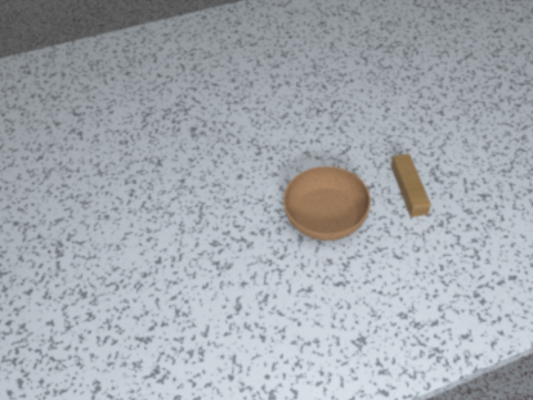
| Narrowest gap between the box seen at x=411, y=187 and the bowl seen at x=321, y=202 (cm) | 4.2cm |
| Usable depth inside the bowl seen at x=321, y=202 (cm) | 2.2cm |
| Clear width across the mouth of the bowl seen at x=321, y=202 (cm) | 8.4cm |
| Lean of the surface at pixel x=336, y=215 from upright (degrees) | 90° |
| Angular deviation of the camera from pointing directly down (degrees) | 38° |
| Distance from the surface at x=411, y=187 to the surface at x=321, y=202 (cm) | 9.5cm |
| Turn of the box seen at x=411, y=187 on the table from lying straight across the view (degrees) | 82° |
